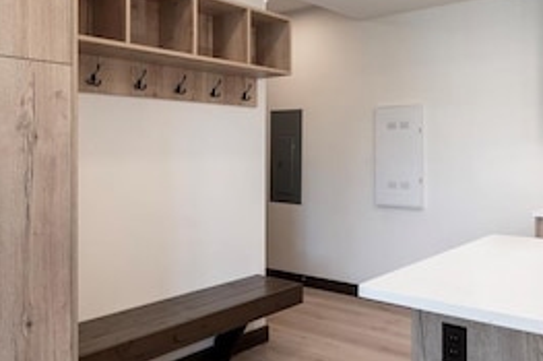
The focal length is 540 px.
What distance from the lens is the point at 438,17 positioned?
423 cm

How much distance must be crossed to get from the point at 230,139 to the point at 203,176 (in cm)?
32

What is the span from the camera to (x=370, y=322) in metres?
4.13

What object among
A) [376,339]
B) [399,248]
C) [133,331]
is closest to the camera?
[133,331]

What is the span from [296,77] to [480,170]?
204cm

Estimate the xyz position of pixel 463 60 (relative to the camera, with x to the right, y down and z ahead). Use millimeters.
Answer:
(1505, -947, 4118)

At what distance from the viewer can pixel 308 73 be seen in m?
5.15

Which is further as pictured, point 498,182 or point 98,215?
point 498,182

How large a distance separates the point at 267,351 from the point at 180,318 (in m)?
1.04

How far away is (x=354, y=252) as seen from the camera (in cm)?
490

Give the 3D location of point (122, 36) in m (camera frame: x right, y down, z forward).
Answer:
(-0.69, -0.68, 2.48)

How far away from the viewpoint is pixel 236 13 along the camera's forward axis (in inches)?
122

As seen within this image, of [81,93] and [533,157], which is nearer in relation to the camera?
[81,93]

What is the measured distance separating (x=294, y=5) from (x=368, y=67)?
935 mm

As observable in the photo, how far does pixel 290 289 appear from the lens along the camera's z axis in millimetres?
3326

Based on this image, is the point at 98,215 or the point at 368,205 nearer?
the point at 98,215

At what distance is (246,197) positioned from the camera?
3.55m

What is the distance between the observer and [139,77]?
2841 millimetres

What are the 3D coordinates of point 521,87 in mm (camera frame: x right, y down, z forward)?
(1813, -684, 3823)

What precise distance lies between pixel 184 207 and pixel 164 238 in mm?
222

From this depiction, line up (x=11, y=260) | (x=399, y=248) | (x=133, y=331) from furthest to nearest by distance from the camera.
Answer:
(x=399, y=248), (x=133, y=331), (x=11, y=260)

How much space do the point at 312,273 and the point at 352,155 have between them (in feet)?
3.97

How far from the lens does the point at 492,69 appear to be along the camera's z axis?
3.96 m
